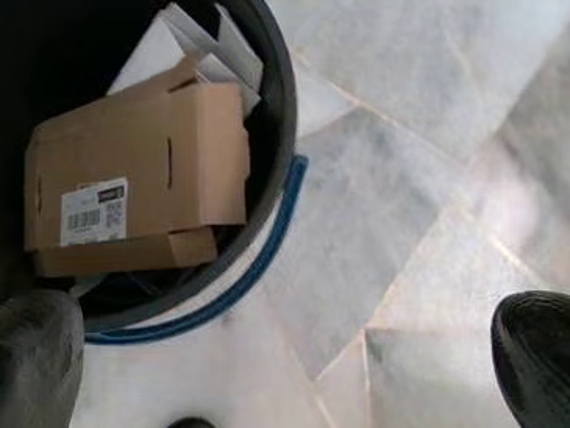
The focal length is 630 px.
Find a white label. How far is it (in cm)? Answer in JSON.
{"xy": [94, 210], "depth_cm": 54.2}
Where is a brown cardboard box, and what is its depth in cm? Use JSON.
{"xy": [135, 171], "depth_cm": 50.3}
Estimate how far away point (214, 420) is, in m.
0.650
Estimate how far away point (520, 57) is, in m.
0.691
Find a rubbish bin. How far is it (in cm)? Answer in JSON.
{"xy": [17, 30], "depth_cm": 48.9}
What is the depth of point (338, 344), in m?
0.657
